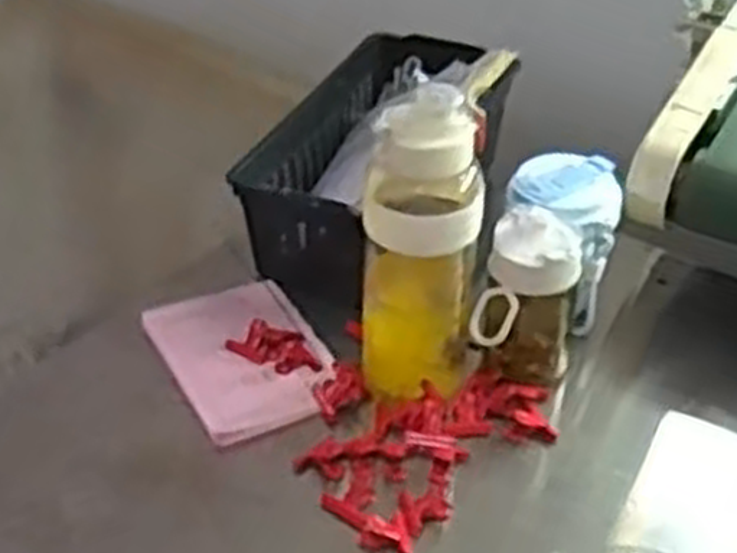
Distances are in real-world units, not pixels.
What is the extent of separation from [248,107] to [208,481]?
3.394 ft

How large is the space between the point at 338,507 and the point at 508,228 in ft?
0.837

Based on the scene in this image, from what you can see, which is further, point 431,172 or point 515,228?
point 515,228

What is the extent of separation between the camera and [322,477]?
88.2 cm

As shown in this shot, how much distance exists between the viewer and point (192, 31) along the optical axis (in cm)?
177.5

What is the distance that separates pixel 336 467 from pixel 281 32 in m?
1.010

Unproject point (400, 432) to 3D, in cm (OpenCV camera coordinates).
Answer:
(2.5, 12.2, 90.7)

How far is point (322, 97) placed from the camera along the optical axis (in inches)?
44.88

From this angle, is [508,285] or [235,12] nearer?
[508,285]

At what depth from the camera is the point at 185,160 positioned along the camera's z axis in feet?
6.072

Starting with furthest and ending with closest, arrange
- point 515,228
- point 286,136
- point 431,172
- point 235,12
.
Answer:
point 235,12 → point 286,136 → point 515,228 → point 431,172

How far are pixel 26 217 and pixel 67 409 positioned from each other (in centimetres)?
102.6

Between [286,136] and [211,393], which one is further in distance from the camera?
[286,136]

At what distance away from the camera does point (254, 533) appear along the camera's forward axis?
33.50 inches

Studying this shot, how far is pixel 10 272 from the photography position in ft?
6.113

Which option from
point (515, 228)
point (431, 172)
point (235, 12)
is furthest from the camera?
point (235, 12)

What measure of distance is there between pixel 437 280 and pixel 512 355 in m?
0.089

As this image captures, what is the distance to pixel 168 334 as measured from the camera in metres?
0.970

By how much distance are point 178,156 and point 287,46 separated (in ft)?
0.858

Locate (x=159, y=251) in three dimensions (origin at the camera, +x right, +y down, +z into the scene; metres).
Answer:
(-0.348, -0.041, 1.911)

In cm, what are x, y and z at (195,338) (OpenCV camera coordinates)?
(-14.7, 5.3, 97.6)

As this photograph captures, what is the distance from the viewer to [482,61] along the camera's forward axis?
1.095 metres

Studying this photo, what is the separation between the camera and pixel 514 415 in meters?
0.910
